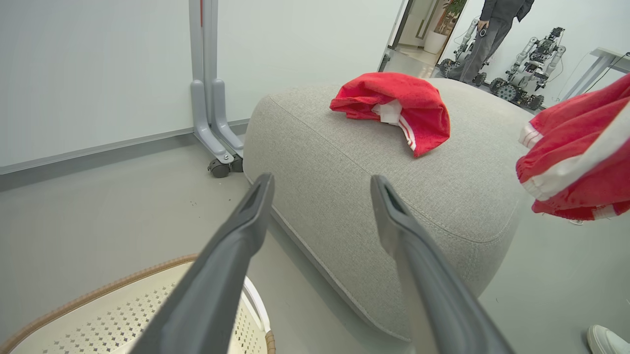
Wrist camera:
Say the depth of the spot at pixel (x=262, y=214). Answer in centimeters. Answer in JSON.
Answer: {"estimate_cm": 8.6}
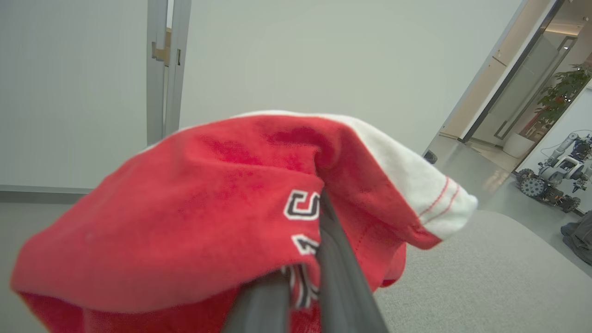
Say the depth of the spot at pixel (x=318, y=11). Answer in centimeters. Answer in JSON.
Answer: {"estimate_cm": 55.9}
